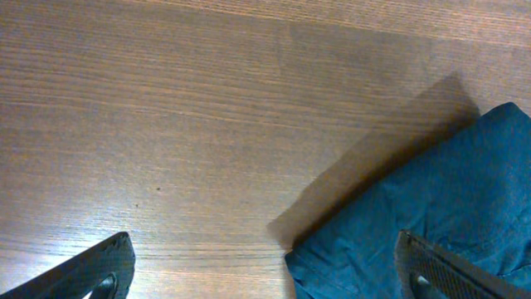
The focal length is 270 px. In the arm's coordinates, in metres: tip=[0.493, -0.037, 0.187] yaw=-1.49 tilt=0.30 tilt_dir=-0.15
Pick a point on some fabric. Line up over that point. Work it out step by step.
Fabric: at (454, 196)
Going straight down, the gripper lands at: (252, 152)
Gap right in the image ≈ 0.193 m
Gap up in the image ≈ -0.034 m
Image right, in the arm's axes = (cos(yaw), sin(yaw)) = (cos(-1.49), sin(-1.49)) = (0.081, -0.997)
Image up, in the arm's axes = (-sin(yaw), cos(yaw)) = (0.997, 0.081)
Move = gap right × image right + gap up × image up = 0.193 × (0.081, -0.997) + (-0.034) × (0.997, 0.081) = (-0.018, -0.195) m
Goal = tip + move = (0.493, -0.037) + (-0.018, -0.195) = (0.475, -0.232) m
Length of the move = √((-0.018)² + (-0.195)²) = 0.196 m
Lined up already (within 0.02 m)? 0.196 ≥ 0.02, so no
